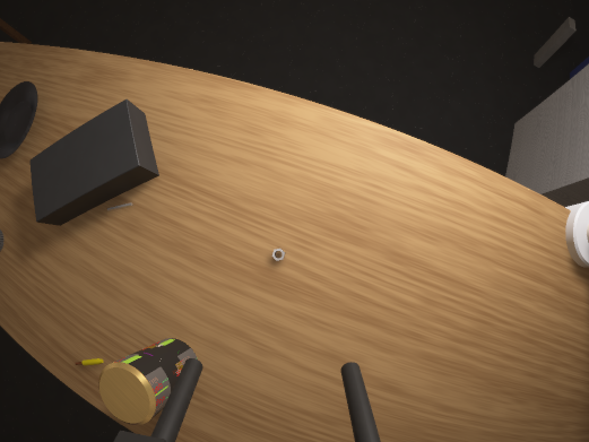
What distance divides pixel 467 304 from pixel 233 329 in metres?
0.277

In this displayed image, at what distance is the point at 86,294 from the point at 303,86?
4.098ft

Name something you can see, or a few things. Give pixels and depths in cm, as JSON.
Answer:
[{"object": "box", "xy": [93, 164], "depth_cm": 36.0}, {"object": "plug", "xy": [91, 362], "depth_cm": 37.7}, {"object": "can", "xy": [144, 380], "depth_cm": 25.7}, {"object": "plate", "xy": [13, 119], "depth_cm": 44.7}, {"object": "nut", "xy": [275, 257], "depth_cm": 37.1}]

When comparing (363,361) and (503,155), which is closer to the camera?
(363,361)

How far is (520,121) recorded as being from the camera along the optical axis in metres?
1.212

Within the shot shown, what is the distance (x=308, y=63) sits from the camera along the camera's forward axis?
1.395 metres

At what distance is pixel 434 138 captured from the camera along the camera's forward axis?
1305 millimetres

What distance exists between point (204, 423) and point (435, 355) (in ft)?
0.976

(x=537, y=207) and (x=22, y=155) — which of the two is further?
(x=22, y=155)

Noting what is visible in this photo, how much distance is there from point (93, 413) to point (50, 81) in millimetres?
1627

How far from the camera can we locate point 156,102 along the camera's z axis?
41.7 cm

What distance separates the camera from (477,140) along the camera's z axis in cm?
128.5

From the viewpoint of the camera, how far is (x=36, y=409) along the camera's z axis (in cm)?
134.5

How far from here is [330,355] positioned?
1.181 ft

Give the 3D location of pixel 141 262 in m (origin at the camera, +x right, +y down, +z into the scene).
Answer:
(-0.193, 0.054, 0.393)

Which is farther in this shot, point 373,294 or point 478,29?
point 478,29

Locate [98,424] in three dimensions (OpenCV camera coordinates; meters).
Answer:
(-1.006, 1.057, 1.304)

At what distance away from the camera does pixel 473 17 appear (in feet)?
4.430
